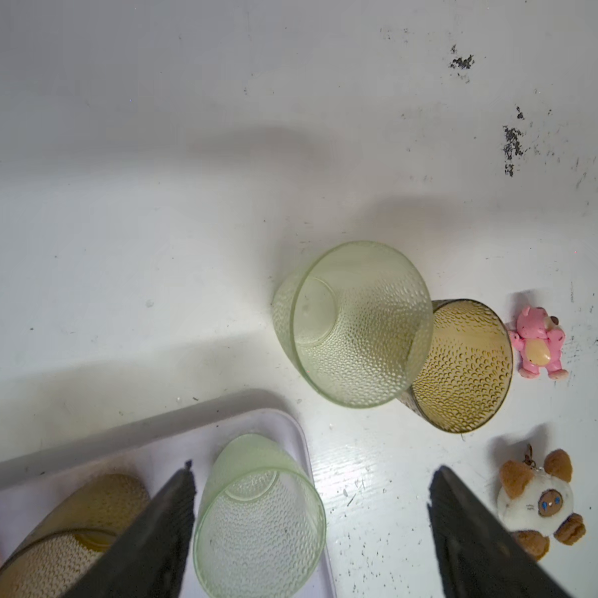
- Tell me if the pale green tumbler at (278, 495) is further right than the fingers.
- No
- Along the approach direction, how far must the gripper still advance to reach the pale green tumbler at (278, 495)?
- 102 millimetres
